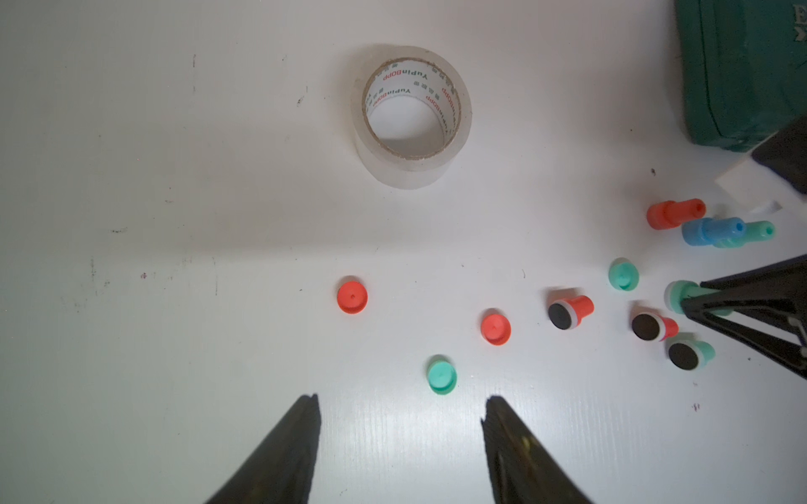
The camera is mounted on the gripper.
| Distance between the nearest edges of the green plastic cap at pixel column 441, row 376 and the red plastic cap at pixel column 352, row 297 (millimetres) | 77 |
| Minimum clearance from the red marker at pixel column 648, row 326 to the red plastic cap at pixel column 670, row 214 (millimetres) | 83 |
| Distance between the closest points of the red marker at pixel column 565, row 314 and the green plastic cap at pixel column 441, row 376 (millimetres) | 99 |
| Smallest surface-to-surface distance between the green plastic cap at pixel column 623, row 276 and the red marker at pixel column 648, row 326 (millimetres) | 21 |
